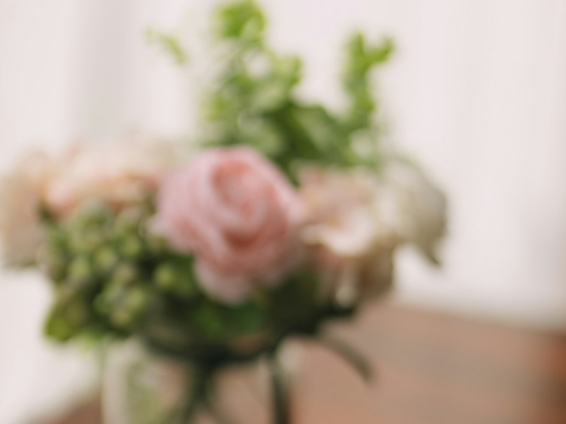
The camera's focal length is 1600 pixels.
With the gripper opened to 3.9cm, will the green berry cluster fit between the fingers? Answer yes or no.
No.
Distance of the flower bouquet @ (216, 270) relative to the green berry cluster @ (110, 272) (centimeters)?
6.2
